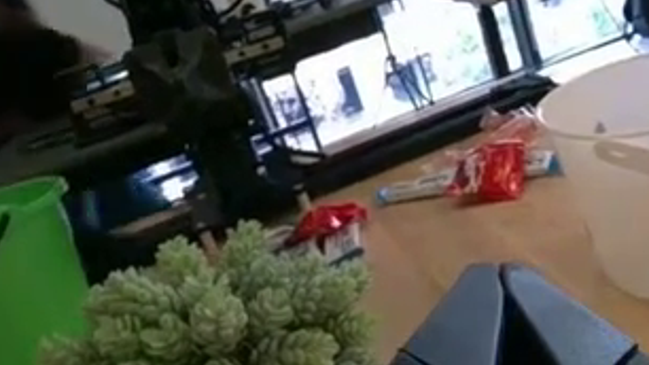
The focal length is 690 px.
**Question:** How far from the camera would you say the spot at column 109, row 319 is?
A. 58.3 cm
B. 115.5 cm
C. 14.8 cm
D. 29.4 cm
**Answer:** D

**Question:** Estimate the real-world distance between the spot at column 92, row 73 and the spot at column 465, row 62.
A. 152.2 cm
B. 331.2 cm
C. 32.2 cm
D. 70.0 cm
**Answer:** B

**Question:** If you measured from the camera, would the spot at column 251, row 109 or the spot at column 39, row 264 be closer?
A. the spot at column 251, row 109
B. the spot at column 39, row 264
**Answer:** B

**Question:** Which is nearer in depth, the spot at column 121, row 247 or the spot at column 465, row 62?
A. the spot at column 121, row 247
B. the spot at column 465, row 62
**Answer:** A

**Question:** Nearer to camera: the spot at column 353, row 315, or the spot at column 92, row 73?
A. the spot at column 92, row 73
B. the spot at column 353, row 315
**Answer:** B

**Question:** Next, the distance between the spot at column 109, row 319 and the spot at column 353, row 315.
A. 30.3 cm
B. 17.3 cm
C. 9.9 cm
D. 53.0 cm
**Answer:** C

